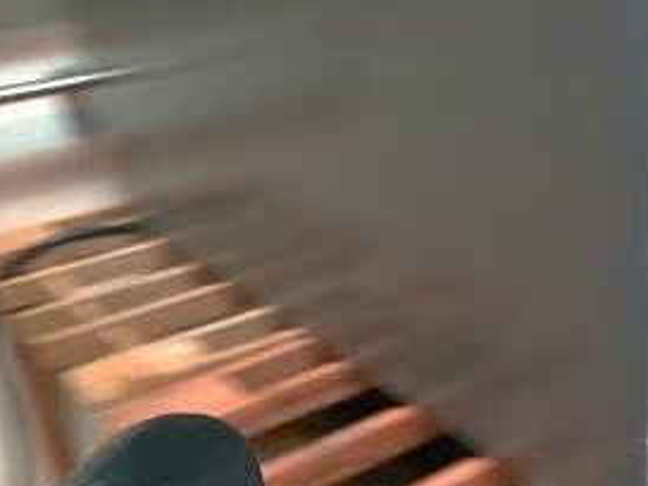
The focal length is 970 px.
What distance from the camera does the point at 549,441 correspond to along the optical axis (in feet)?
0.94

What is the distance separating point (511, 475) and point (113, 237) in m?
0.35

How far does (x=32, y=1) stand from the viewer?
0.57m

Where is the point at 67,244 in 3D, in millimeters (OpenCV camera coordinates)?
(-144, 4, 586)

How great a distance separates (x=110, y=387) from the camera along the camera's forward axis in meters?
0.41

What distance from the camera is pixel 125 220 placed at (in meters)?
0.60

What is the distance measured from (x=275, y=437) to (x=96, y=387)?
0.257 ft

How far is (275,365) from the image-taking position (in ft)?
1.36

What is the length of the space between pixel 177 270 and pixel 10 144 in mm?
128

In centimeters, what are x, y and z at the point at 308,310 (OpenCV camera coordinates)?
(-0.6, 3.1, 42.7)

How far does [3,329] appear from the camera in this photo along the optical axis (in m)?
0.58

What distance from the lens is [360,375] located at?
15.71 inches

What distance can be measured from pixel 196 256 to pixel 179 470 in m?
0.45

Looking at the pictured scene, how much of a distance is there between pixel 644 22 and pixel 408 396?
18.6 centimetres

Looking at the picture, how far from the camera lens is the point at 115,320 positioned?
47.6 cm

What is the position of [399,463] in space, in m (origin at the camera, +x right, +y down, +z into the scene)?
(0.028, 0.083, 0.354)

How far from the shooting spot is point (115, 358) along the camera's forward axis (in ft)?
1.41

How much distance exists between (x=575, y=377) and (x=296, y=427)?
152 millimetres
